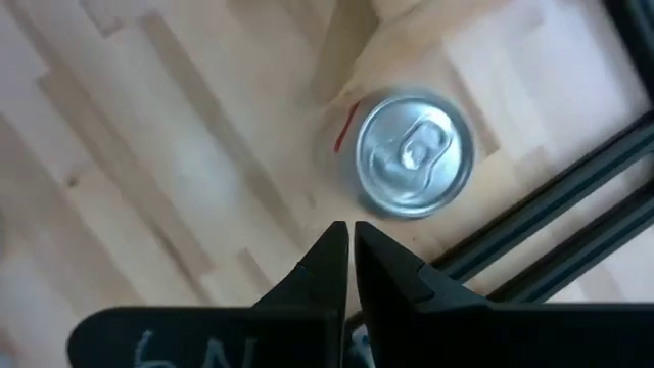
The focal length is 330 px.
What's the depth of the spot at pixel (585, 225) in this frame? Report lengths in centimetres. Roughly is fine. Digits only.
28
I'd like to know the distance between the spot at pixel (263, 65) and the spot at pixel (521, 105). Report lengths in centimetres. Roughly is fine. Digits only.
21
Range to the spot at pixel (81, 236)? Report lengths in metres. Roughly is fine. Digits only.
0.24
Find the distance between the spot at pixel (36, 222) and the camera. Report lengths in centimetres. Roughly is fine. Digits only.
24
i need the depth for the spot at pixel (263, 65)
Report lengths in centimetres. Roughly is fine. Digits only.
25
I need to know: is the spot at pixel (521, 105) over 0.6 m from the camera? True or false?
False.
